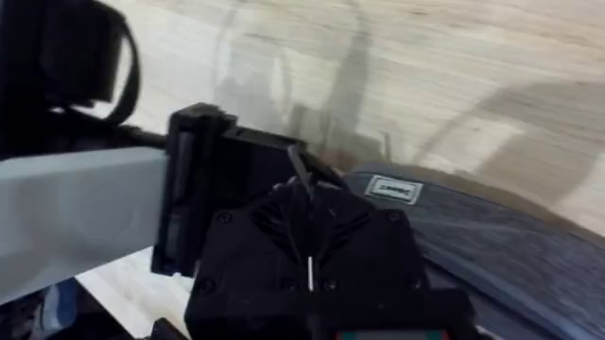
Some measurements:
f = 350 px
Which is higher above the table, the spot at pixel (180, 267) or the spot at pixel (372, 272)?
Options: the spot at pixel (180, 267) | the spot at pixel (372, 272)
the spot at pixel (372, 272)
